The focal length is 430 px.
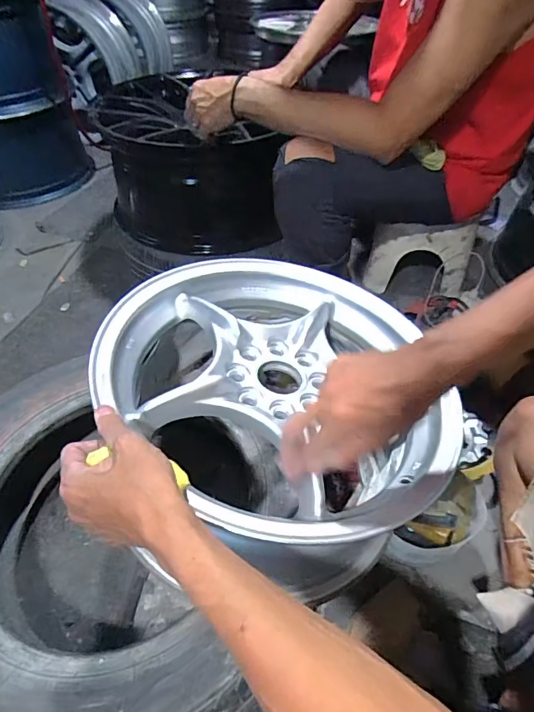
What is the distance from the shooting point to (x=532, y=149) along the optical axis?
42.38 inches

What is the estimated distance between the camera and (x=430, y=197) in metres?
0.76

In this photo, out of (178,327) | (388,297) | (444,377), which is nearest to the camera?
(444,377)

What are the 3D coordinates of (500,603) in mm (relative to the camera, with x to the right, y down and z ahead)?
(271, 286, 501)

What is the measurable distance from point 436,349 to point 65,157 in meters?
1.35

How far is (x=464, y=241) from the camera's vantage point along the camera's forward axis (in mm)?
986

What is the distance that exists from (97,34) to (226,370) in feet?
4.78

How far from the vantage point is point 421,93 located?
616 millimetres

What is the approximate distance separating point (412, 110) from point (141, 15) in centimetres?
139.6

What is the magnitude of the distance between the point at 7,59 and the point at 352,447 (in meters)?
1.22

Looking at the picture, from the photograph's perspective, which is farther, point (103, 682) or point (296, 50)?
point (296, 50)

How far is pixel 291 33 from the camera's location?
1.28 metres

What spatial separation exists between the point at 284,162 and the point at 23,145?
935 millimetres

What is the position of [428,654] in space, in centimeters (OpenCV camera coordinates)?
(21.3, 39.2, 56.7)

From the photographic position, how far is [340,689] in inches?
9.01

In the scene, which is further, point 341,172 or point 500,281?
point 500,281

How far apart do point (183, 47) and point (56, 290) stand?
1443 mm

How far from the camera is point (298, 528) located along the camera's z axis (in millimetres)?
357

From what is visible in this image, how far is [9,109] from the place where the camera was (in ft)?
3.69

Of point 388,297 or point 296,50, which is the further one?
point 388,297

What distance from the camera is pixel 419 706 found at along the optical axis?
22.9 cm

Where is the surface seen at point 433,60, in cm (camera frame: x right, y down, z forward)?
(23.0, -40.8, 59.6)

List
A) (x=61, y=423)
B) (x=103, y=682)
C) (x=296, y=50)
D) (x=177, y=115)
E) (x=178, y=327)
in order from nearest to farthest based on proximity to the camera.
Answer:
(x=103, y=682), (x=178, y=327), (x=61, y=423), (x=296, y=50), (x=177, y=115)
